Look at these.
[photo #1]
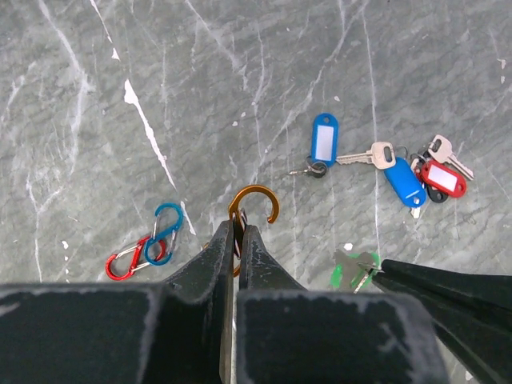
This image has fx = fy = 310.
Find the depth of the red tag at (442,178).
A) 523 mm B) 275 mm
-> B
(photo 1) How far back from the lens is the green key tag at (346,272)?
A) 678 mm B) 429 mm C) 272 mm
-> C
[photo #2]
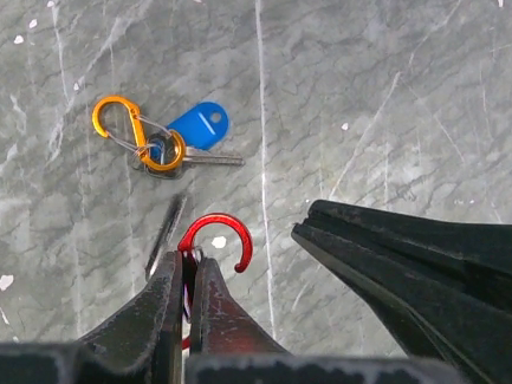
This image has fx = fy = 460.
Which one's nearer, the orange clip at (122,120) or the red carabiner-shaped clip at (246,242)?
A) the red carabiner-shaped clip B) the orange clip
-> A
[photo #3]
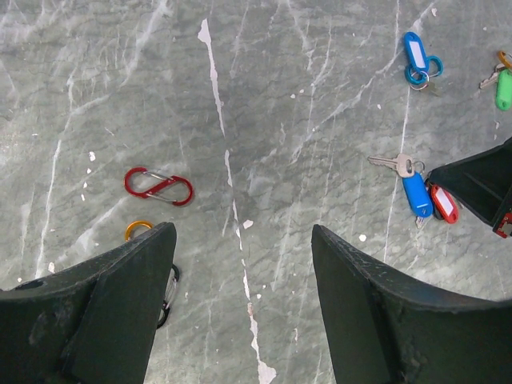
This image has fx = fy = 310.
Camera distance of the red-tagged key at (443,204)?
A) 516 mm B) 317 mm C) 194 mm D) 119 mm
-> B
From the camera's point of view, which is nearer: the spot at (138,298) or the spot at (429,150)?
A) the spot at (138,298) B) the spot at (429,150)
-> A
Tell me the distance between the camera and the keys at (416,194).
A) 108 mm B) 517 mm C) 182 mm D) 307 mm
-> D
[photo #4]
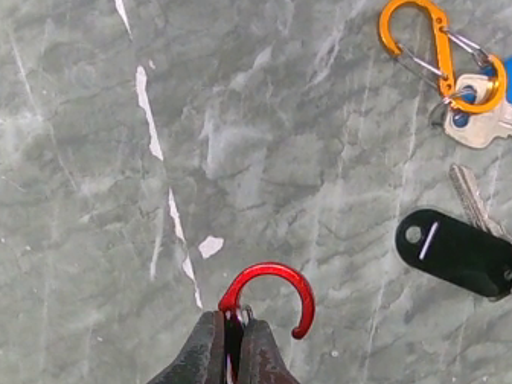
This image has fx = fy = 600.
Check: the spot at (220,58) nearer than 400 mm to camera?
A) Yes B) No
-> A
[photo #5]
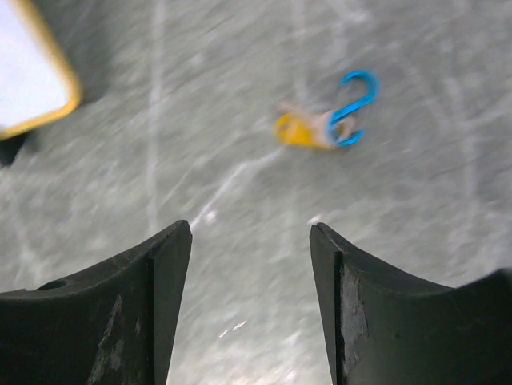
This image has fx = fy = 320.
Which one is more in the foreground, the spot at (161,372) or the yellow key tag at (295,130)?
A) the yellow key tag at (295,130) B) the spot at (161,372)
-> B
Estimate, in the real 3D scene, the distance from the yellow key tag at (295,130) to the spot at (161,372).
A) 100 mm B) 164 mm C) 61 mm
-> B
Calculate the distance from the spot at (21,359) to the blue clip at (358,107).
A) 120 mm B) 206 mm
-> B
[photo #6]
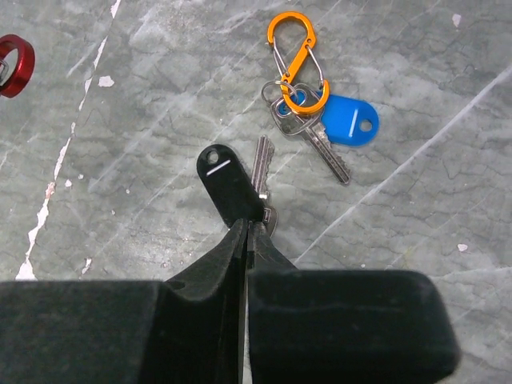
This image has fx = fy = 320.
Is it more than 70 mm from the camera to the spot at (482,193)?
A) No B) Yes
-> B
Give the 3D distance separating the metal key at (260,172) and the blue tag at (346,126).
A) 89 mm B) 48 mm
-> B
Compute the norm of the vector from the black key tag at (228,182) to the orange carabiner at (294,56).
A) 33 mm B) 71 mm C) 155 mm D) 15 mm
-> B
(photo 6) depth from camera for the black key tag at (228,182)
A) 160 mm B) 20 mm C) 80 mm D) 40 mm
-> A
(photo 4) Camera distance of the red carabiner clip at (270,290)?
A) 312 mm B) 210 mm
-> B
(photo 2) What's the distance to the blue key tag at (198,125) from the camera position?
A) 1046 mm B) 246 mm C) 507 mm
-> B
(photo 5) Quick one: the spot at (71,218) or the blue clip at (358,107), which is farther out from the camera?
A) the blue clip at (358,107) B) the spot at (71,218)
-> B
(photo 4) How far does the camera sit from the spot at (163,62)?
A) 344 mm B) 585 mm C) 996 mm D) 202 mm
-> D
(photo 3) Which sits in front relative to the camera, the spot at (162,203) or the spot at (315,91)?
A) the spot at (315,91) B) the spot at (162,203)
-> B
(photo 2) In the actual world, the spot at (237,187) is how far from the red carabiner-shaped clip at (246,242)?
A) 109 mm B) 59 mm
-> A
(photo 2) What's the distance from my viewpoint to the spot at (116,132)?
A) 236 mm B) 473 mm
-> A
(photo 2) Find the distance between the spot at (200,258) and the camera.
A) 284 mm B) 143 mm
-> B
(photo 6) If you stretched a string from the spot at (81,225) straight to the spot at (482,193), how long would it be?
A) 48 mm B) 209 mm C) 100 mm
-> B
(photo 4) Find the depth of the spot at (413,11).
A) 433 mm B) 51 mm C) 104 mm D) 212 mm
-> D
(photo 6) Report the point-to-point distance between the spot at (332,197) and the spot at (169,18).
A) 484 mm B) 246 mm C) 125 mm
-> C
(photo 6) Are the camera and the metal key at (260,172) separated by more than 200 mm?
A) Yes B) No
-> B
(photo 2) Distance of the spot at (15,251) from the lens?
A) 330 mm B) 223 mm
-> B
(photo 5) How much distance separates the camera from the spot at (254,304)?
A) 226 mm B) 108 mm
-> A
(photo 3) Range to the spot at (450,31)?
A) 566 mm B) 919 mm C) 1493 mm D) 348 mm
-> D
